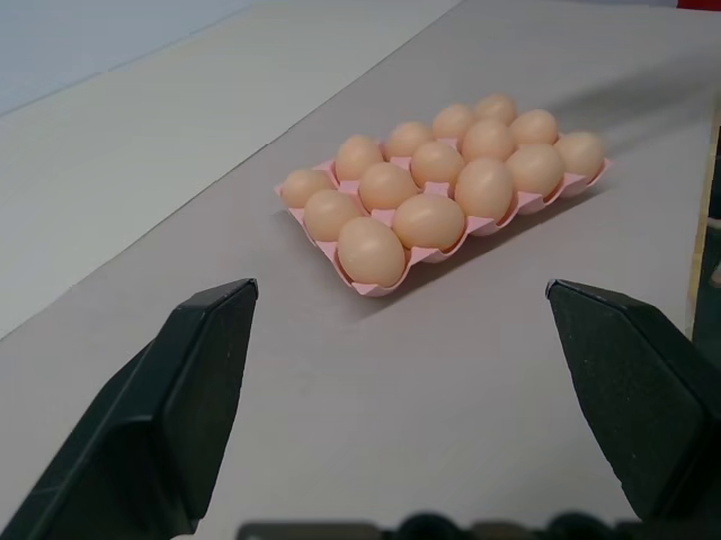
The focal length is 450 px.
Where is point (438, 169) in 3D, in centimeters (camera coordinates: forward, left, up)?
(31.2, -5.5, 7.2)

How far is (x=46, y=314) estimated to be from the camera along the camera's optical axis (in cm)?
29.5

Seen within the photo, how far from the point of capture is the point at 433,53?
1.873 feet

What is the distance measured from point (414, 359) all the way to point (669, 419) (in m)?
0.185

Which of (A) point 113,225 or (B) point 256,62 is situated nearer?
(A) point 113,225

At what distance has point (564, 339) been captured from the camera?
9.8 cm

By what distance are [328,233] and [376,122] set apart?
20.7cm

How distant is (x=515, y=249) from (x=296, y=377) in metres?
0.172

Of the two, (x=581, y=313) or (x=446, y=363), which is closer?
(x=581, y=313)

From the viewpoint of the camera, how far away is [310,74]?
0.545m

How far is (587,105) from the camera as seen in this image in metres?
0.442

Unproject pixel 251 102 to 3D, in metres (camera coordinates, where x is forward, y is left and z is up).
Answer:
(0.503, 0.123, 0.193)

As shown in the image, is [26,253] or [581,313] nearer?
[581,313]

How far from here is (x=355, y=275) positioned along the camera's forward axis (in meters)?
0.269

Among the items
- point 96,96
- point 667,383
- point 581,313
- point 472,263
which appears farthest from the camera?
point 96,96

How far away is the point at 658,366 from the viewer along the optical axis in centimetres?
6.7

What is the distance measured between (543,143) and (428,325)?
186mm

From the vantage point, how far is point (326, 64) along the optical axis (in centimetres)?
56.4

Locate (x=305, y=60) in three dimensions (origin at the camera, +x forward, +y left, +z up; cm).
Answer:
(57.9, 7.1, 27.8)

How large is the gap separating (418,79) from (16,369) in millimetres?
470

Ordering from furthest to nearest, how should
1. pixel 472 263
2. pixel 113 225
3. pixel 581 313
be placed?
pixel 113 225
pixel 472 263
pixel 581 313

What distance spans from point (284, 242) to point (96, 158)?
0.836 ft

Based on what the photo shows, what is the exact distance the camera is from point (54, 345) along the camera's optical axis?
0.275 m
